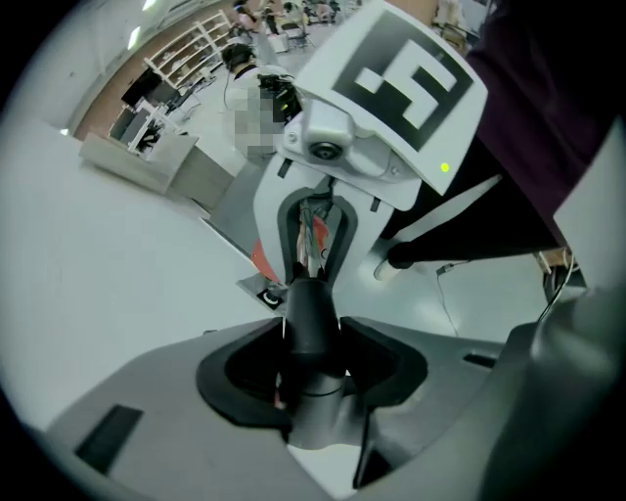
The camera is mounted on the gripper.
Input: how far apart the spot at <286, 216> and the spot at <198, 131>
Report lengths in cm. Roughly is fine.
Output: 285 centimetres
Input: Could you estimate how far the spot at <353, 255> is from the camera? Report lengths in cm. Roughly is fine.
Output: 13 centimetres
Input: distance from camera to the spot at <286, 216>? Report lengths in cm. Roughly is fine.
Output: 11 centimetres
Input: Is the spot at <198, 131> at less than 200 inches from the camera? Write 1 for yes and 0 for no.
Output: 1
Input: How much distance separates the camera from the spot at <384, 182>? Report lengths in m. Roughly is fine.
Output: 0.10 metres
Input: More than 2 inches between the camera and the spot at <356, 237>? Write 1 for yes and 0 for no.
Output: 1
